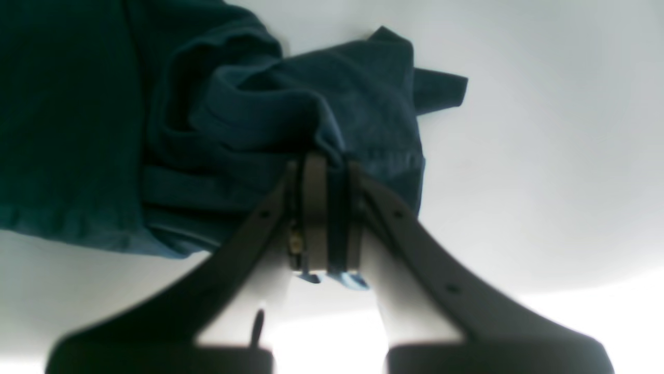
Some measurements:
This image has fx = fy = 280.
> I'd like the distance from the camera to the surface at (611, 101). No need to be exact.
around 20 centimeters
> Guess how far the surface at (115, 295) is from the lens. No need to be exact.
around 17 centimeters
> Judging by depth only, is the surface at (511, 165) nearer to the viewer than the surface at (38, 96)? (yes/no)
no
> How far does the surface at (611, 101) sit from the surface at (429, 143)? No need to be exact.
around 14 centimeters
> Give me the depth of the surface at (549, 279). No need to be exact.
around 19 centimeters
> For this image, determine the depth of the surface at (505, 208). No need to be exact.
around 19 centimeters
